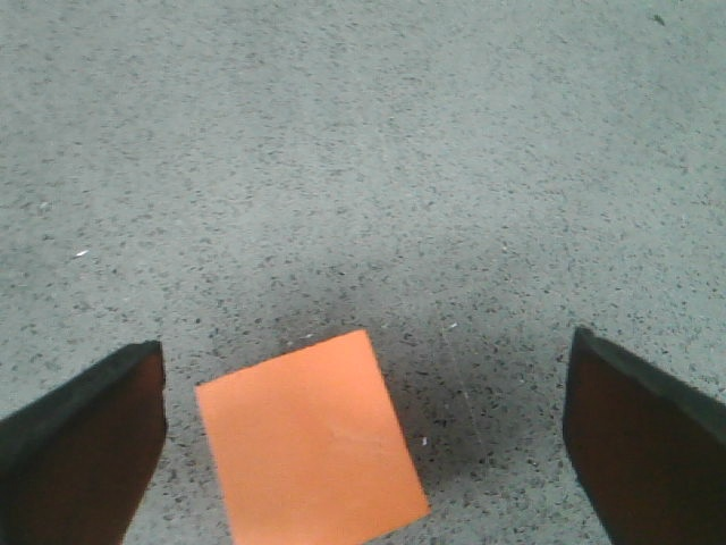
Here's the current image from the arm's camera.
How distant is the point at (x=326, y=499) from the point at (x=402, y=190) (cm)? Around 16.5 cm.
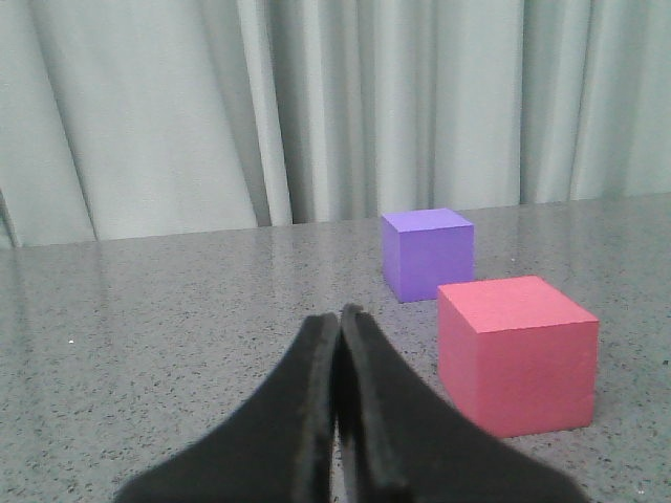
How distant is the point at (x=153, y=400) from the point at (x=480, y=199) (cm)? Around 51.3 cm.
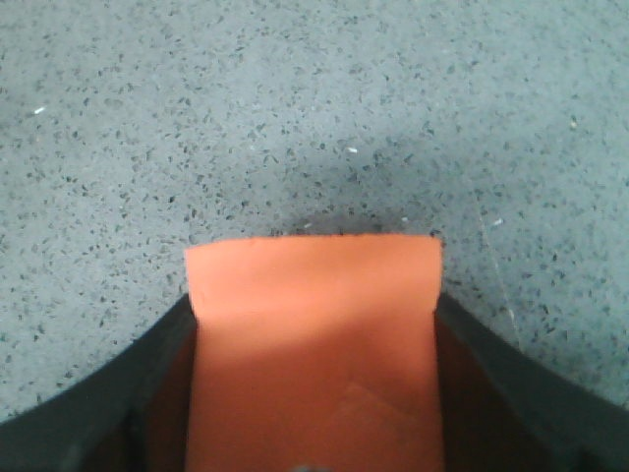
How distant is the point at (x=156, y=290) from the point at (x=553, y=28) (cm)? Around 18.5 cm.
